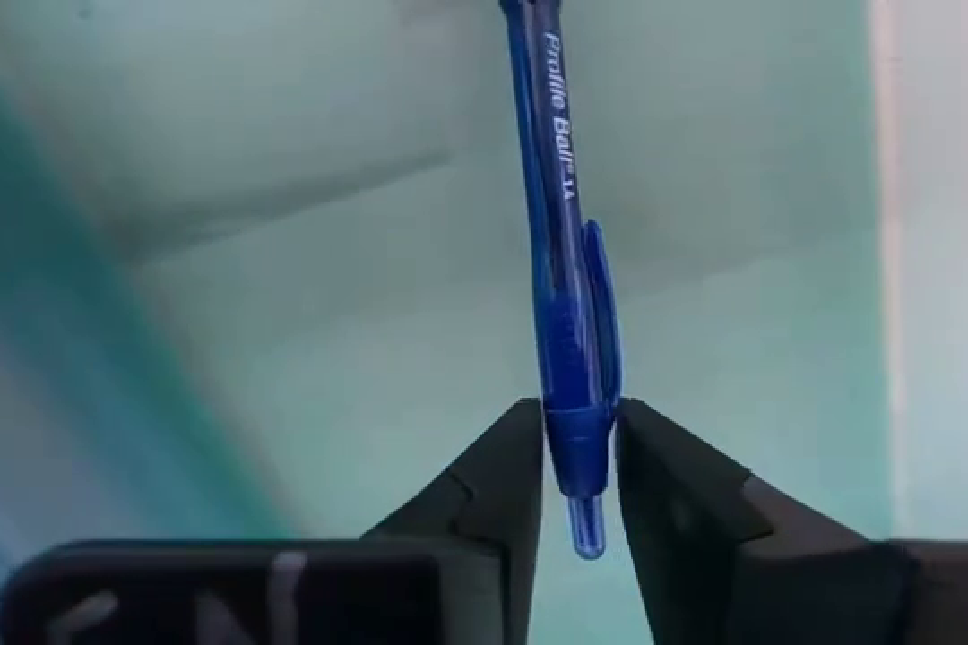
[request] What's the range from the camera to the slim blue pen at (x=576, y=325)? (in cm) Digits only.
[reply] 9.8
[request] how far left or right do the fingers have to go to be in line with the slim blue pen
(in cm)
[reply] left 0.3
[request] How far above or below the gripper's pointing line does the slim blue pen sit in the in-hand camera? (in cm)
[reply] up 2.2
